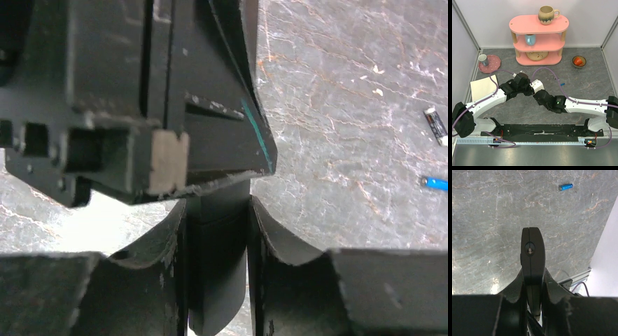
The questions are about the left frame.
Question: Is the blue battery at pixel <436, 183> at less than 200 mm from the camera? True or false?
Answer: False.

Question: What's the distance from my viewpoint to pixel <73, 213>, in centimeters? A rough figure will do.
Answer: ~26 cm.

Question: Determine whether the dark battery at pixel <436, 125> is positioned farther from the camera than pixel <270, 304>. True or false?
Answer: True.

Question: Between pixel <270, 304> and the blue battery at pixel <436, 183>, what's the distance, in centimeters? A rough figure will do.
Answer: ~30 cm.

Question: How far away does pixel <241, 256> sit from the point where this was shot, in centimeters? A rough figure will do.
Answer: ~13 cm.

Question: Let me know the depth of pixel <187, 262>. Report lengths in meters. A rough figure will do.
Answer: ~0.10 m.

